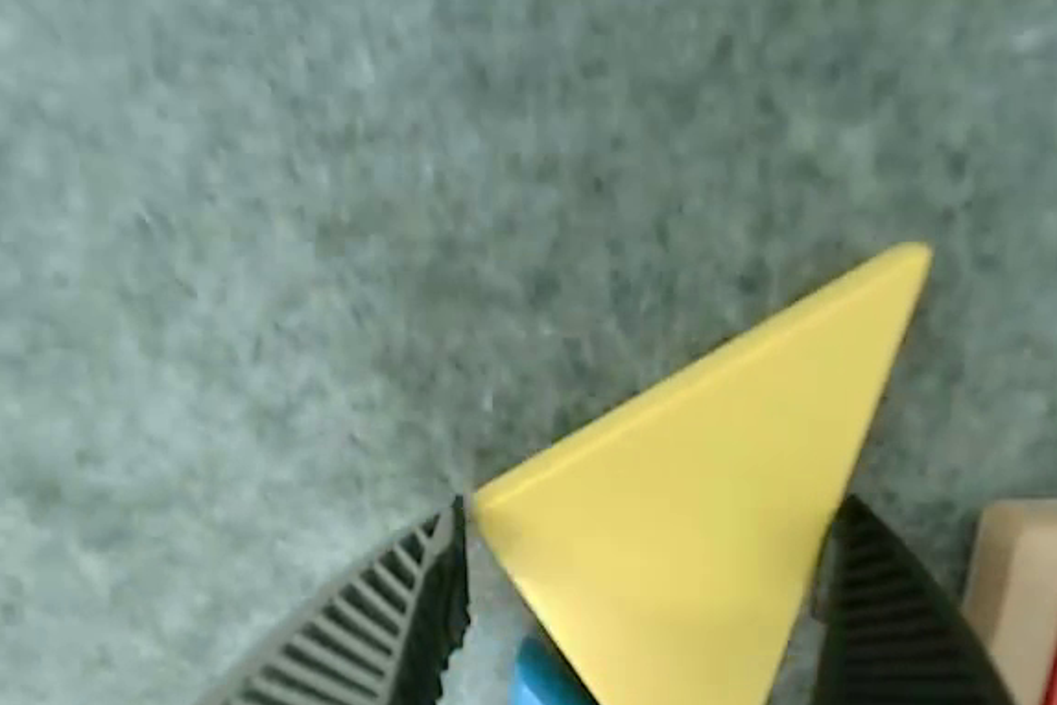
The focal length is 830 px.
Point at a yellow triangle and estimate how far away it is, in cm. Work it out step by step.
Position in the image: (655, 537)
Endpoints: (554, 446), (819, 545)
Apparent size = sqrt((819 - 554)^2 + (545 - 446)^2) = 283 px
True size: about 4.0 cm
Depth = focal length * true size / apparent size = 830 * 4.0 / 283 = 11.7 cm
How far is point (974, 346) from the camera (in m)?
0.123
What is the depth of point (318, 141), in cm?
11.6
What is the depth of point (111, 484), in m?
0.128
